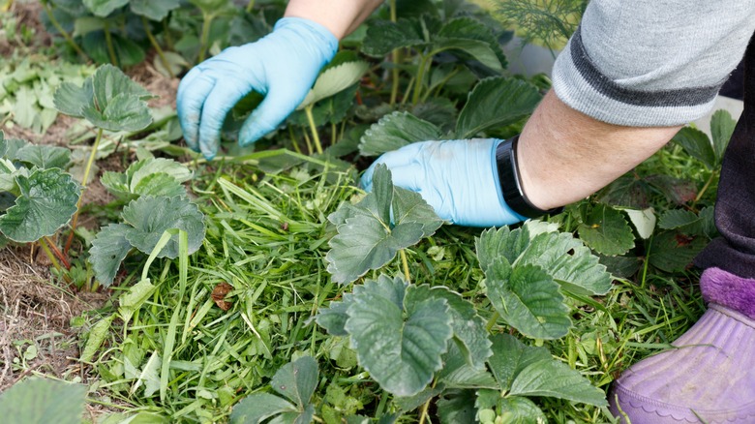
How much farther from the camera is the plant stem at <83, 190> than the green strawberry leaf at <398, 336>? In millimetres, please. 207 mm
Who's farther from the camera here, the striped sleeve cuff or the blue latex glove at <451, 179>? the blue latex glove
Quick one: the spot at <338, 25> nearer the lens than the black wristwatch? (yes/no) no
